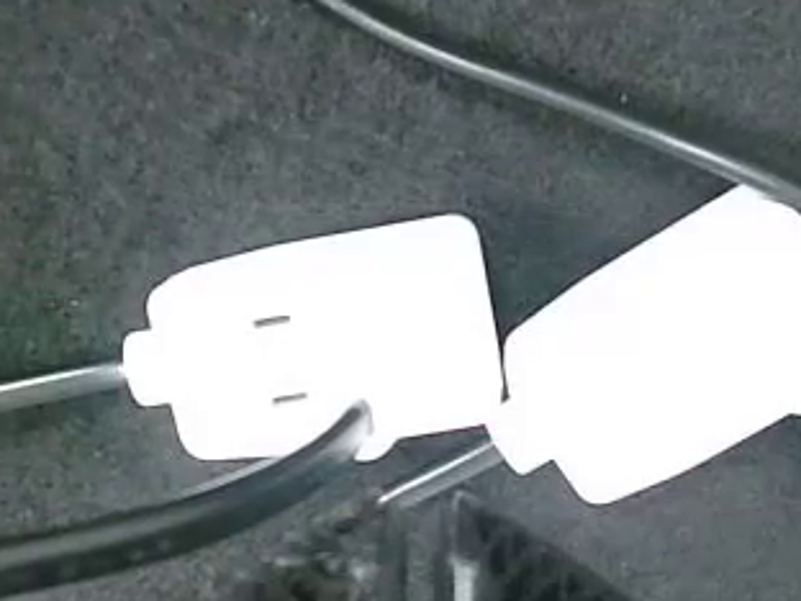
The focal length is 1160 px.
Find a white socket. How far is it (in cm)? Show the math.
Position in the image: (317, 337)
Edge pixels: (129, 385), (493, 321)
Apparent size = sqrt((493 - 129)^2 + (385 - 321)^2) = 370 px
Real size: about 5.6 cm
Depth = focal length * real size / apparent size = 1160 * 5.6 / 370 = 17.6 cm
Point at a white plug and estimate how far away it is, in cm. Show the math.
Position in the image: (702, 373)
Edge pixels: (696, 211), (733, 444)
Apparent size = sqrt((733 - 696)^2 + (444 - 211)^2) = 236 px
Real size: about 3.6 cm
Depth = focal length * real size / apparent size = 1160 * 3.6 / 236 = 17.7 cm
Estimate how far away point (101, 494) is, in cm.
20.0
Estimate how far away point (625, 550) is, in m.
0.20
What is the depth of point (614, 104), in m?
0.17
